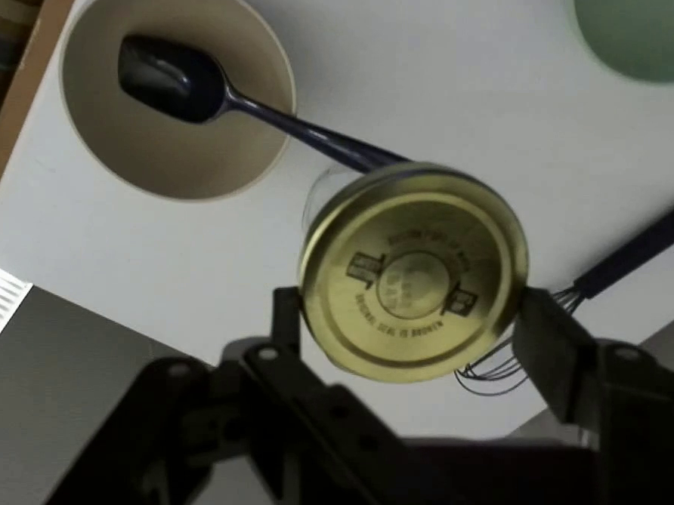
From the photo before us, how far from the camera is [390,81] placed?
42.0 centimetres

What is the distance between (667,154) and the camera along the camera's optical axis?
0.458m

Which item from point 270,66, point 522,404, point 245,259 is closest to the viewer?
point 270,66

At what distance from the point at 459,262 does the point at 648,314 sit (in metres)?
0.472

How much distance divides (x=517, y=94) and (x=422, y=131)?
2.98 inches

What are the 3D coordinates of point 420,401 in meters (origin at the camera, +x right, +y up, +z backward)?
(0.093, -0.167, -0.623)

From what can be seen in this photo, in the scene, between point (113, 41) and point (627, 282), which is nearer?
point (113, 41)

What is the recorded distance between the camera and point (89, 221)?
480 millimetres

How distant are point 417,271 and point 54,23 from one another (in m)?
0.388

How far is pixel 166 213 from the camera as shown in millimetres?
477

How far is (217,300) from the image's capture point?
536 millimetres

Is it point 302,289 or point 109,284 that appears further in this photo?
point 109,284

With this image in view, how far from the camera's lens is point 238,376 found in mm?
119

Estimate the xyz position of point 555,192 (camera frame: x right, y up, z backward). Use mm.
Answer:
(183, 50, -474)

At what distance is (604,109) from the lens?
0.435m

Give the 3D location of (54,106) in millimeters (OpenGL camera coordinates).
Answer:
(-219, 114, -421)

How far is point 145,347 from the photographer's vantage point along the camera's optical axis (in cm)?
95.2

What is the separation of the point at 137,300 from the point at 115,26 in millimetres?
268

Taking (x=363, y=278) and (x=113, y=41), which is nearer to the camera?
(x=363, y=278)

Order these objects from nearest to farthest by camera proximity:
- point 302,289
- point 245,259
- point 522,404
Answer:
point 302,289, point 245,259, point 522,404

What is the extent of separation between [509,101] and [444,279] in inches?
12.13

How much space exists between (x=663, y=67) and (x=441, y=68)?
14.2 centimetres

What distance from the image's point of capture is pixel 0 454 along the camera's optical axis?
751mm
